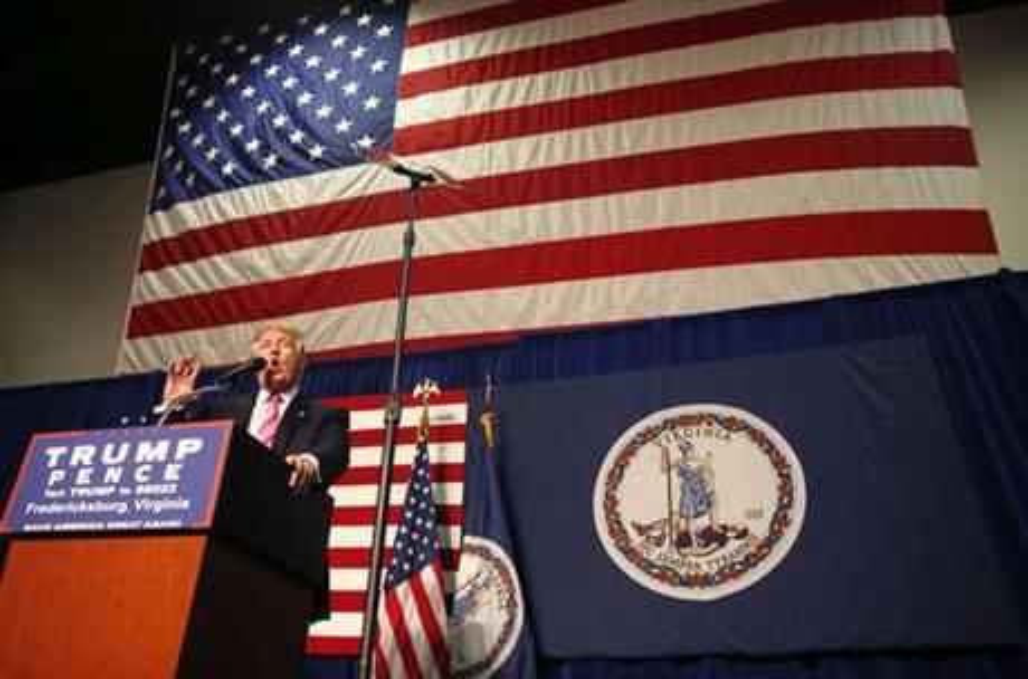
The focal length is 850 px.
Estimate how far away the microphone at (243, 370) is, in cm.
203.3
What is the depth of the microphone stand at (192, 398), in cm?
178.2
